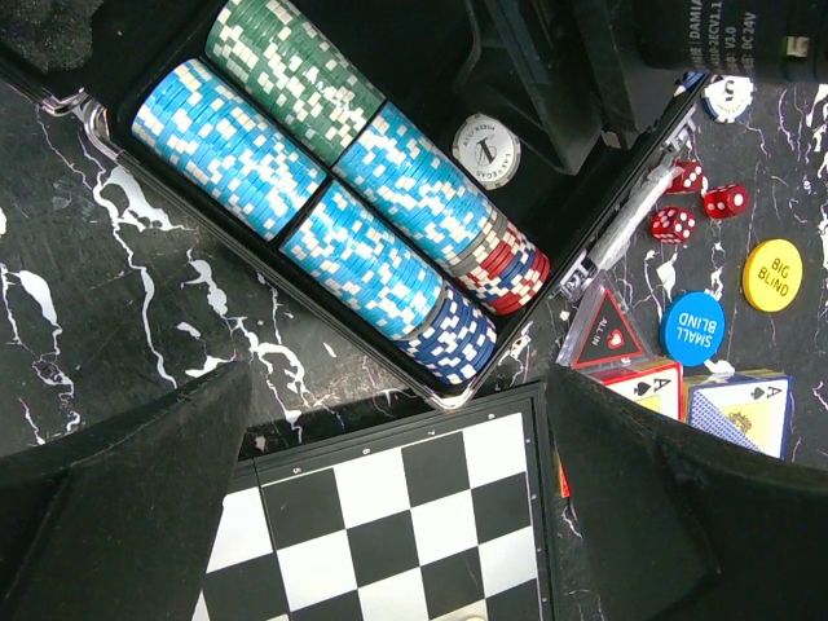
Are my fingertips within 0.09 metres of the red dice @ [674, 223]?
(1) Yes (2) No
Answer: 2
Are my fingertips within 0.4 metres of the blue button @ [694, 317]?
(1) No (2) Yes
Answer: 2
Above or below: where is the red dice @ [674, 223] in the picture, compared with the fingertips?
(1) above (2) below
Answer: 1
